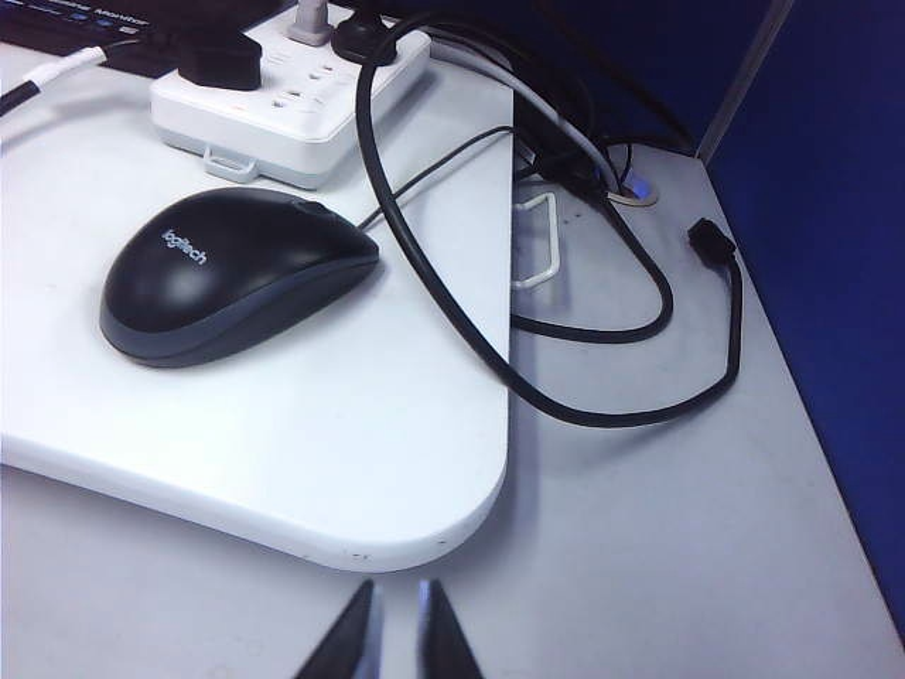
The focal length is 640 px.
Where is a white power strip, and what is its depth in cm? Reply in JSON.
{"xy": [289, 84], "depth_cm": 33.2}
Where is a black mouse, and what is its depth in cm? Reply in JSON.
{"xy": [232, 276], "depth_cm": 21.6}
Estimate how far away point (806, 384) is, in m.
0.382
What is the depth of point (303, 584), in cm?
23.3
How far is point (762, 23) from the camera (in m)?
0.535
